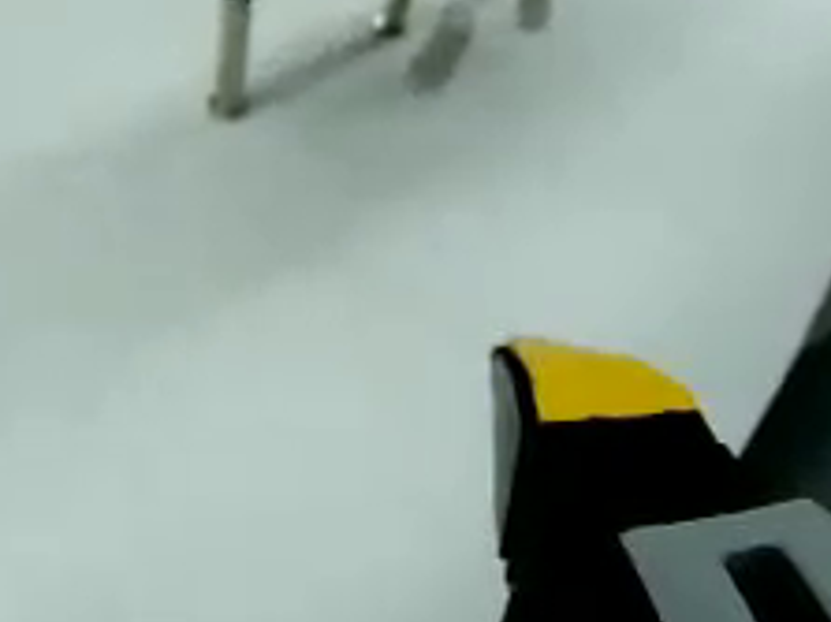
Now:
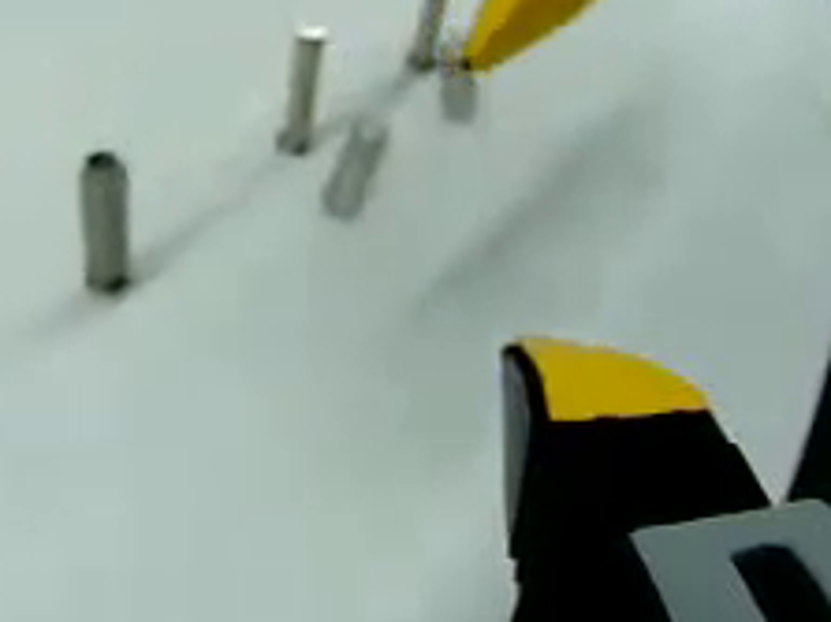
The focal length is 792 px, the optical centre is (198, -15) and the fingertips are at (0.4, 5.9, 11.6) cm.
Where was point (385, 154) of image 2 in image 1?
[468, 45]
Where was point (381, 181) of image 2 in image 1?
[463, 67]
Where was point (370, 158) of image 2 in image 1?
[455, 46]
